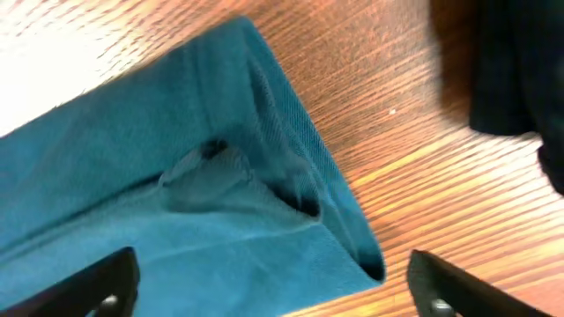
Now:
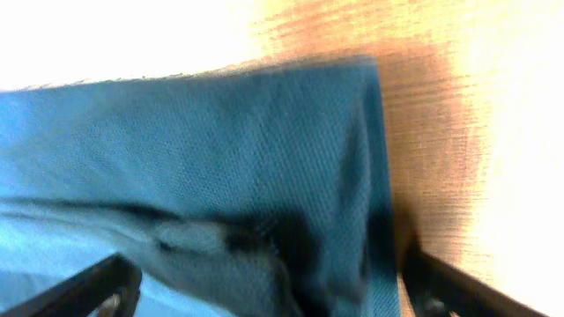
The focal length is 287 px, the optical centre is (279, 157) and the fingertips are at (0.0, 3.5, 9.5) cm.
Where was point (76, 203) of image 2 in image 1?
[84, 210]
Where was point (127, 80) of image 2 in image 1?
[71, 100]
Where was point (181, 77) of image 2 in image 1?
[114, 78]
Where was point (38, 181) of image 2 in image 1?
[44, 208]
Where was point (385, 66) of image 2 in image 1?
[253, 12]
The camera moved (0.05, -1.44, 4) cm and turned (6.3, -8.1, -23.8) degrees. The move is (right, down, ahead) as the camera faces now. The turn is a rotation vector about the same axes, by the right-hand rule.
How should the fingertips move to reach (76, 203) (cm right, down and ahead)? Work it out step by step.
Same point in image 1: (84, 210)
Lens distortion: small
With the camera's turn undone = (84, 210) rotated by (-6.3, 8.1, 23.8) degrees = (126, 166)
Shift in x = 126 - 76 = 50 px
Pixels from centre = 126 - 279 = -153 px
Depth = (focal length * move right - pixels from centre * move ahead) / shift = (287 * 0.05 - (-153) * 4) / 50 = (14.35 - (-612)) / 50 = 626.35 / 50 = 12.5 cm
Right of the camera ~ -9.0 cm
Down from the camera ~ 2.0 cm
From the fingertips = (right, down, depth) - fingertips = (-9.0, 2.0, 12.5) - (0.0, 3.5, 9.5) = (-9.0, -1.5, 3.0) cm
Between the fingers? no
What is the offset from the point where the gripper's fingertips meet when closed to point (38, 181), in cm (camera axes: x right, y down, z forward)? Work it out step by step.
Same point in image 1: (44, 208)
Lens distortion: small
With the camera's turn undone = (44, 208) rotated by (-6.3, 8.1, 23.8) degrees = (97, 150)
Shift in x = 97 - 38 = 59 px
Pixels from centre = 97 - 279 = -182 px
Depth = (focal length * move right - pixels from centre * move ahead) / shift = (287 * 0.05 - (-182) * 4) / 59 = (14.35 - (-728)) / 59 = 742.35 / 59 = 12.6 cm
Right of the camera = (x - centre x) * depth / focal length = (38 - 279) * 12.6 / 287 = -10.6 cm
Down from the camera = (y - centre y) * depth / focal length = (181 - 157) * 12.6 / 287 = 1.1 cm
From the fingertips = (right, down, depth) - fingertips = (-10.6, 1.1, 12.6) - (0.0, 3.5, 9.5) = (-10.6, -2.4, 3.1) cm
Between the fingers? no
